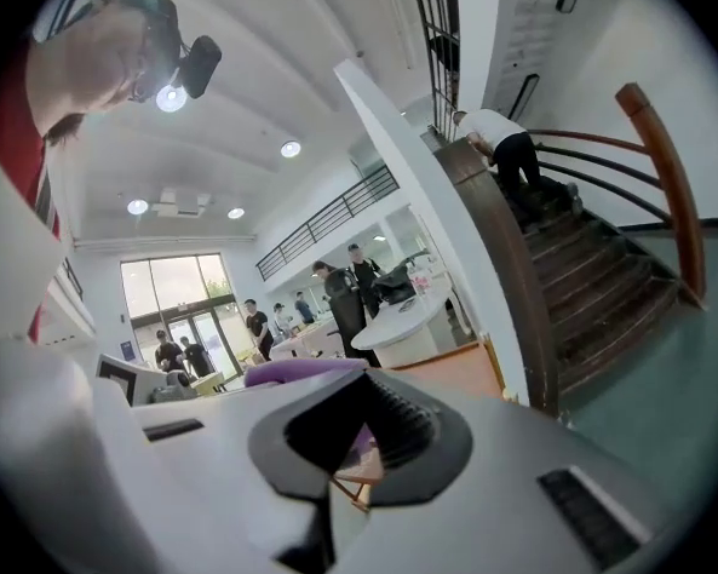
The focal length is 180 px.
Operator: When you look at this photo, can you tell me which of the two, the spot at pixel (348, 230) or the cloth near (296, 371), is positioned farther away from the camera that took it? Answer in JSON.
Robot: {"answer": "spot at pixel (348, 230)"}
Operator: When you look at this photo, can you tell me which of the two, the spot at pixel (254, 259) or the spot at pixel (355, 334), is positioned farther away from the camera that took it? Answer in JSON.
Robot: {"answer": "spot at pixel (254, 259)"}
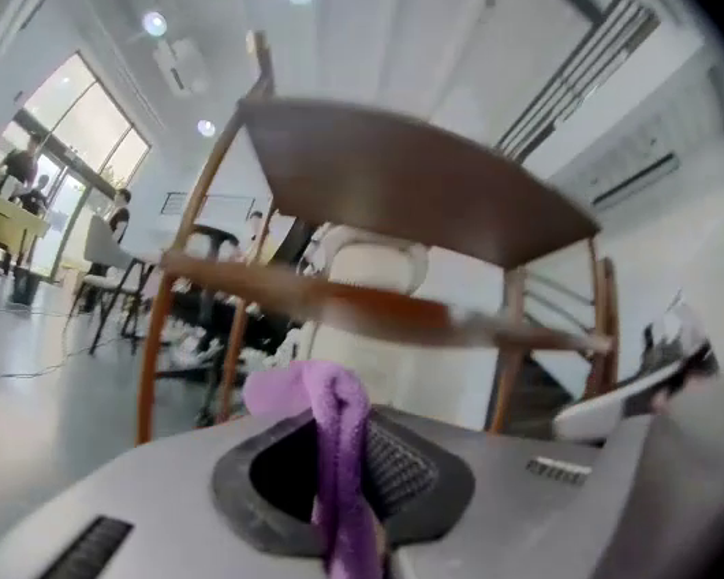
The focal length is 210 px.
Operator: When you look at this photo, can you tell me which of the two, the spot at pixel (507, 370) or the spot at pixel (297, 145), is positioned farther away from the camera that took it? Answer in JSON.
Robot: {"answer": "spot at pixel (507, 370)"}
Operator: When you look at this photo, can you tell me which of the two, the spot at pixel (152, 321) or the cloth near (340, 477), is positioned farther away from the camera that took it? Answer in JSON.
Robot: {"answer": "spot at pixel (152, 321)"}
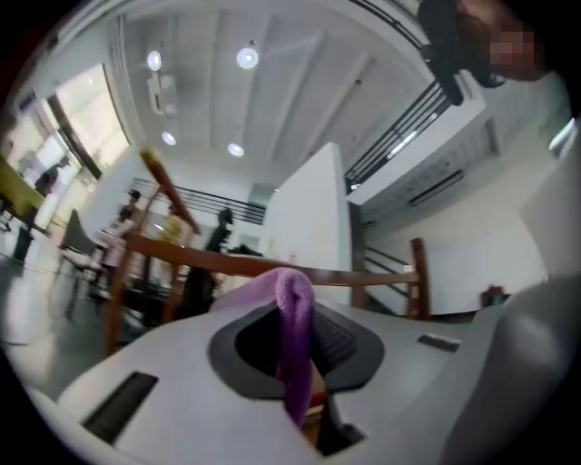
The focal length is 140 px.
Operator: When you look at this photo, can you tell me which of the two, the spot at pixel (196, 143) or the purple cloth near (292, 328), is positioned farther away from the camera that took it? Answer in JSON.
Robot: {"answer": "spot at pixel (196, 143)"}
Operator: When you look at this photo, can you tell me which of the two, the spot at pixel (376, 240) or the spot at pixel (259, 192), is positioned farther away from the camera that took it? Answer in JSON.
Robot: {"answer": "spot at pixel (259, 192)"}
